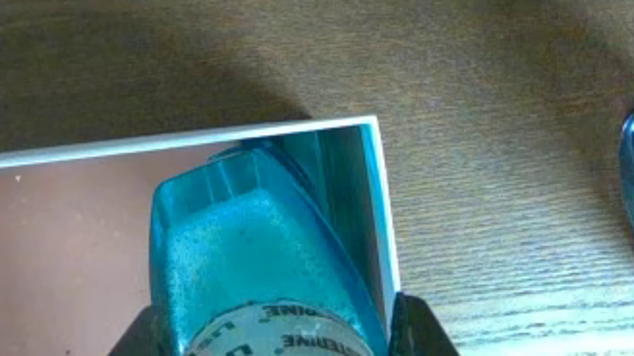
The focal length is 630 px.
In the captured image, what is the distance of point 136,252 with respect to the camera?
0.786 ft

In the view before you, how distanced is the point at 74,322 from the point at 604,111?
0.744 ft

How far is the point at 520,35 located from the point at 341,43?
7.4 centimetres

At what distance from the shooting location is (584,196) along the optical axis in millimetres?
269

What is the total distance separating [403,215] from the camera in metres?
0.257

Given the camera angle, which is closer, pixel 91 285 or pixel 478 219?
pixel 91 285

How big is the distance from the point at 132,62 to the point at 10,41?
0.155 feet

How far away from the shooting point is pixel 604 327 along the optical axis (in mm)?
275

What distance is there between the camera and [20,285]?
0.766 ft

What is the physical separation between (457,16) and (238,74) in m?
0.091

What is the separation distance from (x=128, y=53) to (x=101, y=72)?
0.013 metres

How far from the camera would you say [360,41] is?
0.248m

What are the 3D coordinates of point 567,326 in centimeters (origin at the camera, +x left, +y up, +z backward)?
(-10.0, -5.9, -27.2)

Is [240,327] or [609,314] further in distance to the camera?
[609,314]

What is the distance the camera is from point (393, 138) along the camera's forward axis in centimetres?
25.4

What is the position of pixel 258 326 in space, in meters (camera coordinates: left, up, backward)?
(0.008, -0.019, -0.084)

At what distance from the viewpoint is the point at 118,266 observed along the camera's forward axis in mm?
239

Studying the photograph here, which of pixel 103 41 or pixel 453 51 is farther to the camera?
pixel 453 51

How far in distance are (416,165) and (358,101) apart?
0.034 metres

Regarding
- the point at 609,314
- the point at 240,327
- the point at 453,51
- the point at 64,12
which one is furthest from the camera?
the point at 609,314

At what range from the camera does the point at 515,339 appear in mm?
269

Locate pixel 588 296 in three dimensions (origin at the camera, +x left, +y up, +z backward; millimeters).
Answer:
(-109, -47, -273)

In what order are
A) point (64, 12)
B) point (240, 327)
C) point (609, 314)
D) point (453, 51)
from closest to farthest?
1. point (240, 327)
2. point (64, 12)
3. point (453, 51)
4. point (609, 314)
